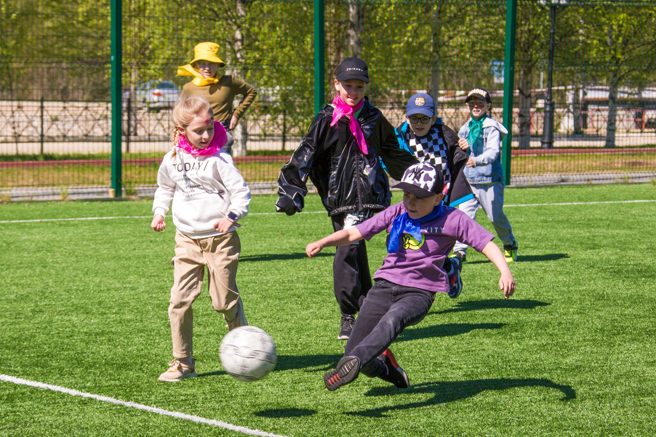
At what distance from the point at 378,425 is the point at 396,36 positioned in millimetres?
22206

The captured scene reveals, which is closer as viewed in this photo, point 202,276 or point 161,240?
point 202,276

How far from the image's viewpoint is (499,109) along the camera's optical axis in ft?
102

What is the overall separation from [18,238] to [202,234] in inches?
427

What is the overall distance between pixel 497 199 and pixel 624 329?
5.28 m

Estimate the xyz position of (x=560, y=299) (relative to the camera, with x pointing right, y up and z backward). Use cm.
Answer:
(208, -73, -1324)

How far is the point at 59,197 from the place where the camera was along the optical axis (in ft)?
90.5

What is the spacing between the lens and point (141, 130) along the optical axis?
91.7 feet

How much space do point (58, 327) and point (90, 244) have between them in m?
7.18

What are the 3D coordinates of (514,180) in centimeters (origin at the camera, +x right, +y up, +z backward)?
(397, 80, -3155)

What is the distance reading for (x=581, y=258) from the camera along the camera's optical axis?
1669 centimetres

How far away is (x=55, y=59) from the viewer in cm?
2686

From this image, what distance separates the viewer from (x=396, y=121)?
2947 centimetres

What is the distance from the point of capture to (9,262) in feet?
54.6

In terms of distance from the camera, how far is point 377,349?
788cm

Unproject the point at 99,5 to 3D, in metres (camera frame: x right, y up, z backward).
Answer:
(-4.26, 3.99, -27.67)

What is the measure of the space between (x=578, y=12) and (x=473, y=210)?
16.5 m

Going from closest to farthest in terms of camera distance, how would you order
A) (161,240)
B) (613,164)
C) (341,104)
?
(341,104), (161,240), (613,164)

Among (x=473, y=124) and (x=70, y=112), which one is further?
(x=70, y=112)

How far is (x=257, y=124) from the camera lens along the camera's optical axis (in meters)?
29.1

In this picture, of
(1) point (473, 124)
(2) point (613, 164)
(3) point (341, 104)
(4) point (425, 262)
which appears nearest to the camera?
(4) point (425, 262)

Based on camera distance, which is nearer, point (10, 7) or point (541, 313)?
point (541, 313)

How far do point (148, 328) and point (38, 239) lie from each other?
8154 mm
